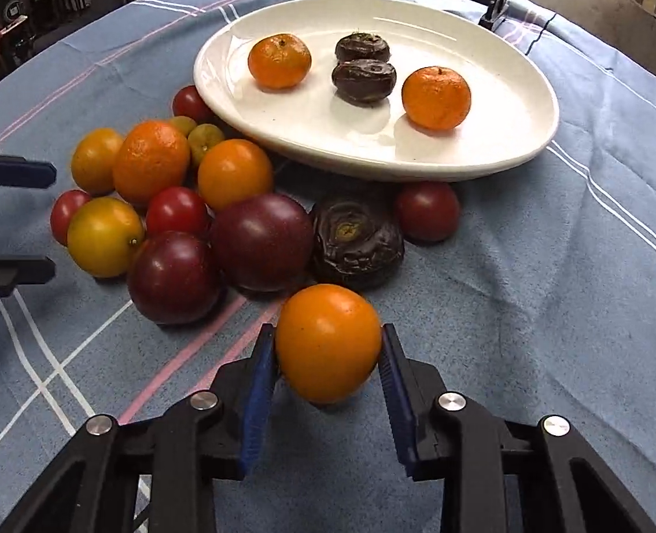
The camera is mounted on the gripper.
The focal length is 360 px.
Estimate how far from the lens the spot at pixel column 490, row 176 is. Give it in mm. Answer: The depth is 192 millimeters.
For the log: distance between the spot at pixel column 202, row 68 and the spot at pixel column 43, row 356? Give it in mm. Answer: Looks like 191 millimeters.
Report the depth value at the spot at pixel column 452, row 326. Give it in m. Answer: Depth: 0.146 meters.
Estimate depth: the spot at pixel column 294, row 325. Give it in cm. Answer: I'd estimate 10.8 centimeters.
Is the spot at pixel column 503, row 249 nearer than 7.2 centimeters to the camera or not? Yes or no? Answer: no
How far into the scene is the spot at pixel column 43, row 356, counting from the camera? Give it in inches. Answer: About 4.9 inches from the camera.
